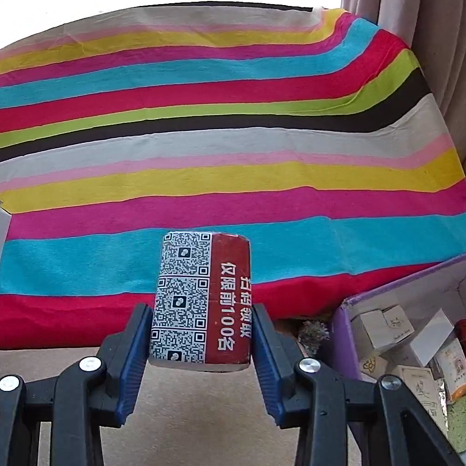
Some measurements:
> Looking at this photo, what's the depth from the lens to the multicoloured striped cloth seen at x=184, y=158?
About 32 cm from the camera.
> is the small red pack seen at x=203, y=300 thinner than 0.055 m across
yes
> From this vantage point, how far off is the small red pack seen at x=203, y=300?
About 11 cm from the camera.
